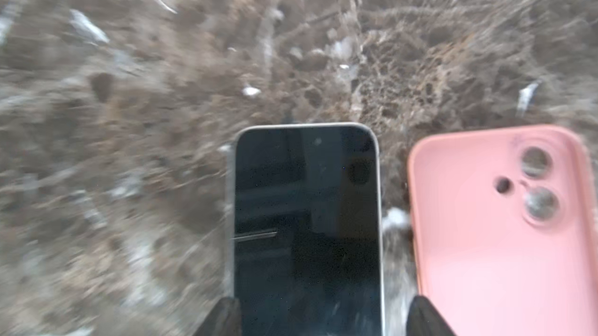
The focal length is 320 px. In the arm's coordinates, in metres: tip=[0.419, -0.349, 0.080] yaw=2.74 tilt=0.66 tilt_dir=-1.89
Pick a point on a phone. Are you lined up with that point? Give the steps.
Phone: at (304, 275)
Spot straight below the gripper: (328, 277)
Gap right in the picture ≈ -0.011 m
Gap up in the picture ≈ 0.000 m
Picture right, in the arm's axes = (cos(yaw), sin(yaw)) = (cos(2.74), sin(2.74)) = (-0.920, 0.391)
Picture up, in the arm's axes = (-sin(yaw), cos(yaw)) = (-0.391, -0.920)
Move = gap right × picture right + gap up × picture up = -0.011 × (-0.920, 0.391) + 0.000 × (-0.391, -0.920) = (0.010, -0.004) m
Target = tip + move = (0.419, -0.349) + (0.010, -0.004) = (0.429, -0.353) m
Length of the move = √(0.010² + (-0.004)²) = 0.011 m
Lined up (within 0.02 m)? 0.011 < 0.02, so yes
